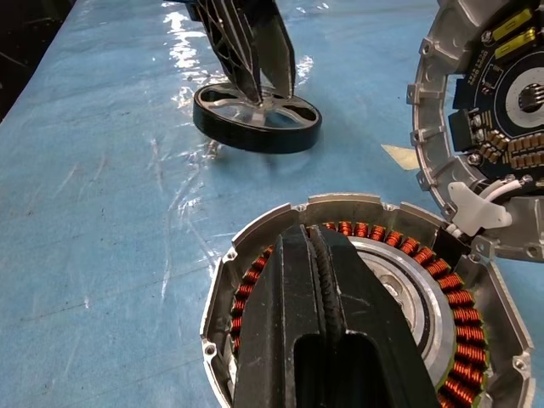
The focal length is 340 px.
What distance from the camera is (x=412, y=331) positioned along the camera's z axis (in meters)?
0.101

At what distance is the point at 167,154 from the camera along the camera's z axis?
9.14 inches

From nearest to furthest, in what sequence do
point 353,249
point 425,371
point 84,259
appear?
point 425,371 → point 353,249 → point 84,259

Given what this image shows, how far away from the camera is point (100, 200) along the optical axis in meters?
0.203

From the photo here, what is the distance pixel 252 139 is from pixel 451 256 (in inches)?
4.63

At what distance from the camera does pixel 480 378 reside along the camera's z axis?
0.305 ft

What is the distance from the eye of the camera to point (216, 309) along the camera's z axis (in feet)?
0.362

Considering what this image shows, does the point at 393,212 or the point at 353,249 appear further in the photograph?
the point at 393,212

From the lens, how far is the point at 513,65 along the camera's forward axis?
0.316ft

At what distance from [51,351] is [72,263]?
0.150 ft

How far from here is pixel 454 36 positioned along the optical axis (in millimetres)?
110

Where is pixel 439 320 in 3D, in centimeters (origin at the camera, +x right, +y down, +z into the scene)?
(5.3, 3.6, 10.3)

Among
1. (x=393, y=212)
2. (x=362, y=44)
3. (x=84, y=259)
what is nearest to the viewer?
(x=393, y=212)

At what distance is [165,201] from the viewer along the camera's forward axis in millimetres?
197

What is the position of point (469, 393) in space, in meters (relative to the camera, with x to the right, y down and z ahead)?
(0.056, 0.051, 0.092)

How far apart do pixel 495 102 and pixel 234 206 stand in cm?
12.7

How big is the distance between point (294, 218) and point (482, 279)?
0.069m

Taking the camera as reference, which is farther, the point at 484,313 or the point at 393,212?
the point at 393,212

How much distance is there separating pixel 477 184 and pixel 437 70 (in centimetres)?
4.3

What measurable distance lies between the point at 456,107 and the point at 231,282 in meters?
0.102

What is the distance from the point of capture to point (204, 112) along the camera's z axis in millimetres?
197

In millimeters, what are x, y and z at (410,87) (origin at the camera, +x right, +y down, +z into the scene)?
(57, -47, 132)

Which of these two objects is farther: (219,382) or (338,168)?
(338,168)
